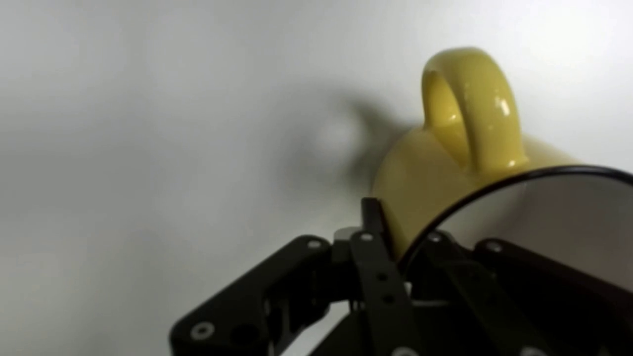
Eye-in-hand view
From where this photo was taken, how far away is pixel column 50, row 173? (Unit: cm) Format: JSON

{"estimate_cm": 18.9}

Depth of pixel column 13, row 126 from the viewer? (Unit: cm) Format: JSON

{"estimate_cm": 18.3}

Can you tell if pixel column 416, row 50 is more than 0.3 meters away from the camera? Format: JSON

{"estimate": false}

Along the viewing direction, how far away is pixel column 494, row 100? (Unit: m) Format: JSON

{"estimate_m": 0.117}

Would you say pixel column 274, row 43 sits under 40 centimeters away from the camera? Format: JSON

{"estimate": true}

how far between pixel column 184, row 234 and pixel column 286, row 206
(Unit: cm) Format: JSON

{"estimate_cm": 5.8}

